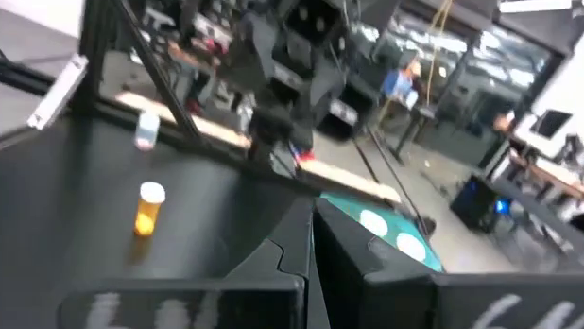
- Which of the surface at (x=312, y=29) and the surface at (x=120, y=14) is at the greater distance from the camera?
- It would be the surface at (x=120, y=14).
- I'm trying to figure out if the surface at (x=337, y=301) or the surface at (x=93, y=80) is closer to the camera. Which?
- The surface at (x=337, y=301) is in front.
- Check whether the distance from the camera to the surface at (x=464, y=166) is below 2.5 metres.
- No.
